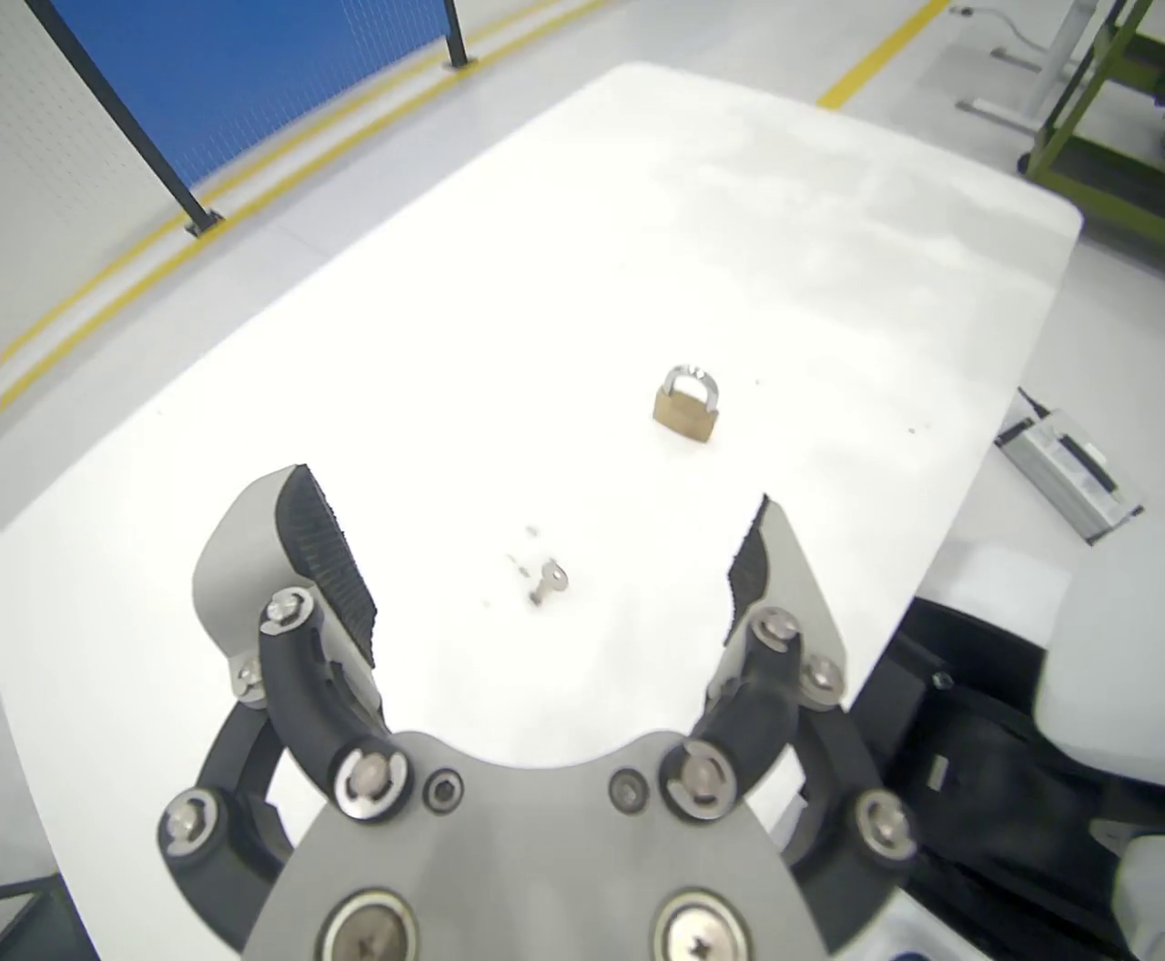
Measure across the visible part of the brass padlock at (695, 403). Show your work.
Actual size ≈ 4.4 cm
Endpoints: (657, 390), (717, 411)
Size in the image = sqrt((717 - 657)^2 + (411 - 390)^2) = 64 px
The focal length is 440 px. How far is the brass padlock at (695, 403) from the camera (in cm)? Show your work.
Distance = focal length * actual size / size in the image = 440 * 4.4 / 64 = 30.3 cm
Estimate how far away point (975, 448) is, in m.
0.297
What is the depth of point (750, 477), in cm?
30.4
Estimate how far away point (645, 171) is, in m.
0.476
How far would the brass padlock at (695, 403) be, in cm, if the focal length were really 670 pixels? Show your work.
Distance = focal length * actual size / size in the image = 670 * 4.4 / 64 = 46.1 cm
